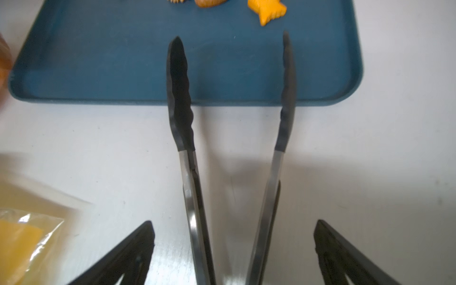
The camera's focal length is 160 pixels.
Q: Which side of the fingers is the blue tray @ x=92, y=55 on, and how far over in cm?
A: left: 17.0cm
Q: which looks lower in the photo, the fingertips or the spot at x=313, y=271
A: the spot at x=313, y=271
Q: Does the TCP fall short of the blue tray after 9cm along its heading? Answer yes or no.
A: yes
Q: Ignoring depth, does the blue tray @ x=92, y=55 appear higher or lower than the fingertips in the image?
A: higher
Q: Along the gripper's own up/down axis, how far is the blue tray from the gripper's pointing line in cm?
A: up: 8.7cm
